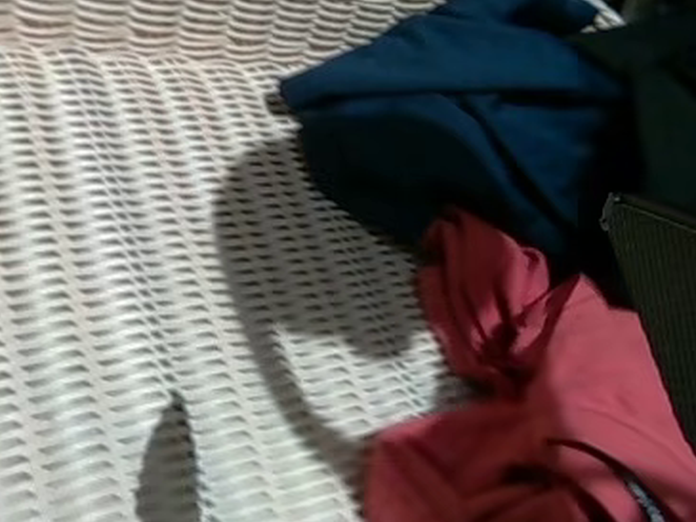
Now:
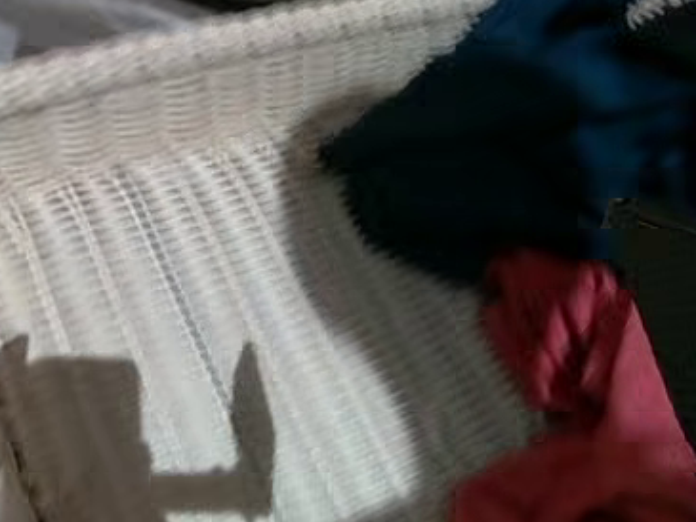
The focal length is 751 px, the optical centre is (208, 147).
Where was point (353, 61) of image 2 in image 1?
[324, 6]
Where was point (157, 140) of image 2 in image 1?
[117, 30]
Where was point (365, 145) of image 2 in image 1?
[325, 86]
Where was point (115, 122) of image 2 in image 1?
out of view
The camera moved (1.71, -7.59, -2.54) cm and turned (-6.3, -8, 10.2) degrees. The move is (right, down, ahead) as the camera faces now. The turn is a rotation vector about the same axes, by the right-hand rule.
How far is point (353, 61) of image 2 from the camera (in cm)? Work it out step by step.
Same point in image 1: (324, 6)
Lens distortion: small
With the camera's turn undone = (324, 6) rotated by (6.3, 8, -10.2) degrees = (403, -116)
Shift in y = -116 - 61 = -177 px
Pixels from centre = -116 - 147 = -263 px
Depth = (focal length * move down - pixels from centre * move ahead) / shift = (751 * (-7.59) - (-263) * (-2.54)) / (-177) = (-5700.09 - 668.02) / (-177) = -6368.11 / (-177) = 36.0 cm
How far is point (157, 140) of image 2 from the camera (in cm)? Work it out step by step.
Same point in image 1: (117, 30)
Lens distortion: small
With the camera's turn undone = (117, 30) rotated by (6.3, 8, -10.2) degrees = (194, -46)
Shift in y = -46 - 140 = -186 px
Pixels from centre = -46 - 147 = -193 px
Depth = (focal length * move down - pixels from centre * move ahead) / shift = (751 * (-7.59) - (-193) * (-2.54)) / (-186) = (-5700.09 - 490.22) / (-186) = -6190.31 / (-186) = 33.3 cm
